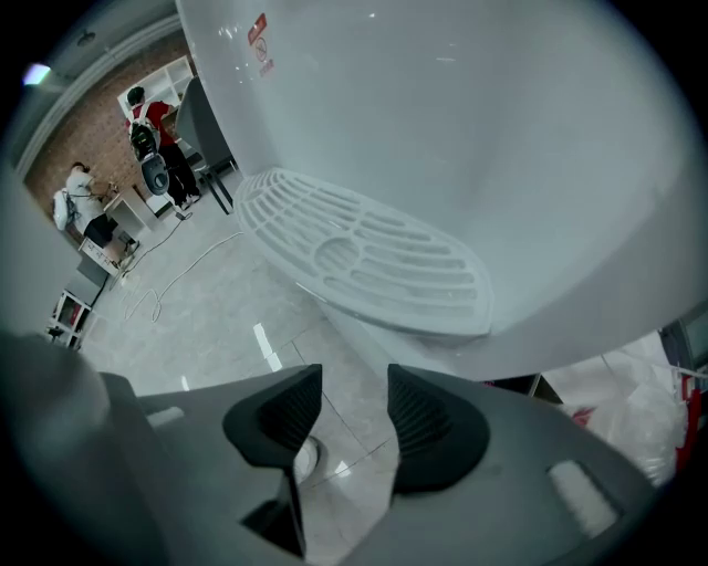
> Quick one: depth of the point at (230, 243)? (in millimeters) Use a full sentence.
In this image, the depth of the point at (230, 243) is roughly 843 millimeters.
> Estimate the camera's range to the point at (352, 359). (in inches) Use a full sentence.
From the lens, the point at (352, 359) is about 18.3 inches away.
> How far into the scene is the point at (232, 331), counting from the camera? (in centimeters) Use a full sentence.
The camera is separated from the point at (232, 331) by 55.1 centimeters.
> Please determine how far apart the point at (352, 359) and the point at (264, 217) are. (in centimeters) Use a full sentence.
The point at (352, 359) and the point at (264, 217) are 45.9 centimeters apart.
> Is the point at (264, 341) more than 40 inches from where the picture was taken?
Nope.
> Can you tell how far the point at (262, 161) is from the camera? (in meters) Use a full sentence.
The depth of the point at (262, 161) is 0.138 meters.
